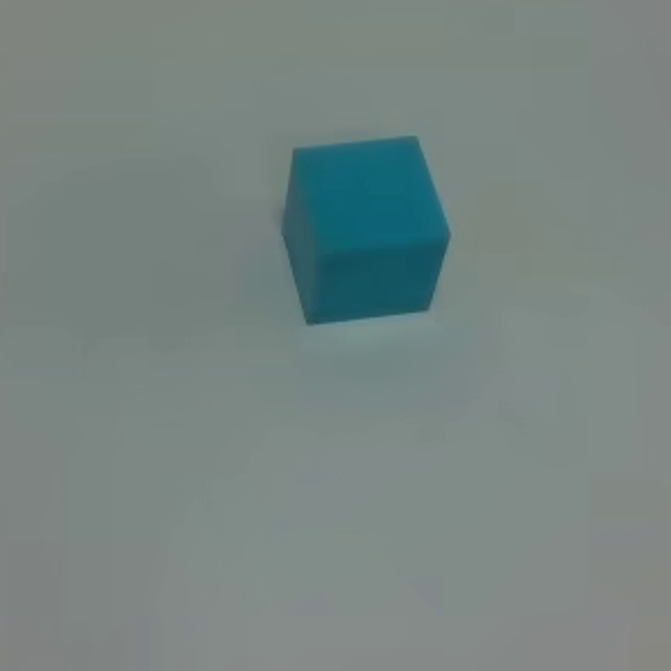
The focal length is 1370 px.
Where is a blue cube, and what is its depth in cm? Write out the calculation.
Location: (366, 227)
Opposite edges: (357, 144), (375, 316)
Size in the image = √((375 − 357)² + (316 − 144)²) = 173 px
Physical size ≈ 4.9 cm
Distance = focal length × physical size ÷ size in the image = 1370 × 4.9 ÷ 173 = 38.8 cm
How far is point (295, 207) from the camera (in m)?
0.388
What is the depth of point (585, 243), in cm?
42.3
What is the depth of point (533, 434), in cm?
37.9
